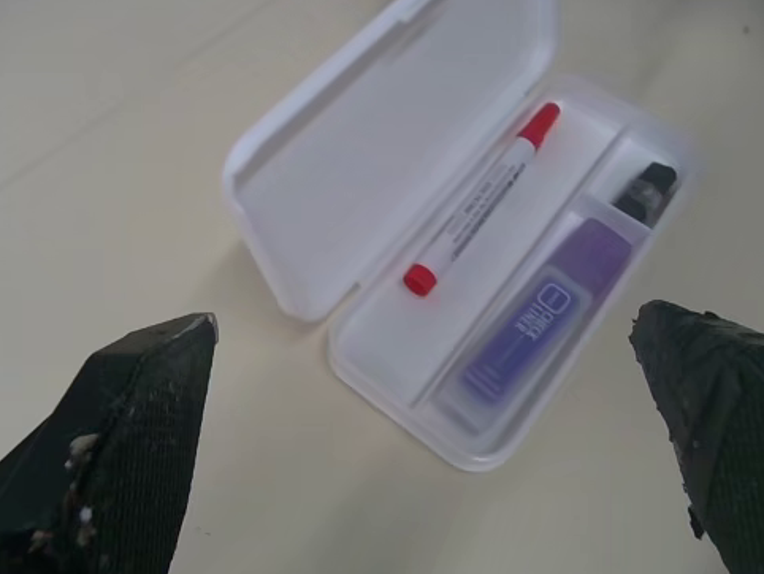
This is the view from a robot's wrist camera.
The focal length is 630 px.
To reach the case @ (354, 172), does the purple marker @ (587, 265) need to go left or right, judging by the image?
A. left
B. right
A

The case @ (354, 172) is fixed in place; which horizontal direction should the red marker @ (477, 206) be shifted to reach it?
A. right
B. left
B

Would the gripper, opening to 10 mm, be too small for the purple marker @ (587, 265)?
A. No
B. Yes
B

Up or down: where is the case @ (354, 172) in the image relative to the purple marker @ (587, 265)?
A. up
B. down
A

